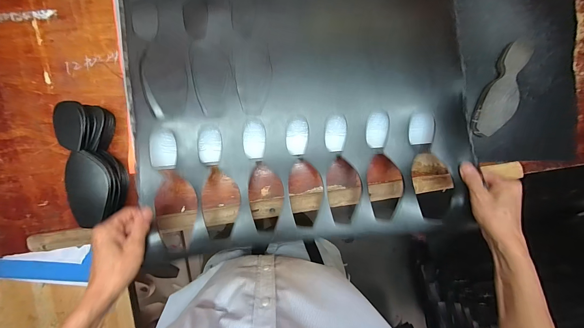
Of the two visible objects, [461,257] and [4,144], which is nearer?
[4,144]

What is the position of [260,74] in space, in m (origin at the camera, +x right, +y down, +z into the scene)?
(-0.056, -0.159, 0.469)

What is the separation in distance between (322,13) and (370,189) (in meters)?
0.337

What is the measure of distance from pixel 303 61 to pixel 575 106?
2.002 feet

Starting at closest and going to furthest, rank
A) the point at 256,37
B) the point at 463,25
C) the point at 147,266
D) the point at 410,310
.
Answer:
1. the point at 256,37
2. the point at 463,25
3. the point at 147,266
4. the point at 410,310

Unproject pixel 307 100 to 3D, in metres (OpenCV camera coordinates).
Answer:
(0.028, -0.116, 0.480)

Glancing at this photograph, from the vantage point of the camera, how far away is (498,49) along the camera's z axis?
553mm

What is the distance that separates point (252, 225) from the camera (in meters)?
0.466

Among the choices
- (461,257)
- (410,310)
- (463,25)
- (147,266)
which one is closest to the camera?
(463,25)

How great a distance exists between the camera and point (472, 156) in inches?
18.26

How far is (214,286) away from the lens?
41.6 centimetres

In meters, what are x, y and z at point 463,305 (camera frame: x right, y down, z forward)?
(0.697, 0.576, 1.069)

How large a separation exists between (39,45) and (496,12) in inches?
35.37

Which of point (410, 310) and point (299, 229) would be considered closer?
point (299, 229)

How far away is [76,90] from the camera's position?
494mm

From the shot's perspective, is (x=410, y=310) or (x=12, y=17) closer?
(x=12, y=17)

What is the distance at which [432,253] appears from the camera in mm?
1204

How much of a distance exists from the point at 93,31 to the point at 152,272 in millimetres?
1072

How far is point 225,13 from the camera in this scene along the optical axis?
17.92 inches

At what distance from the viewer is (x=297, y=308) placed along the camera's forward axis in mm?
340

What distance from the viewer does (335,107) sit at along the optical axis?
1.592 feet

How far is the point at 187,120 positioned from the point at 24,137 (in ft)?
1.032

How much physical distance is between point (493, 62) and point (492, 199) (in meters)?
0.322
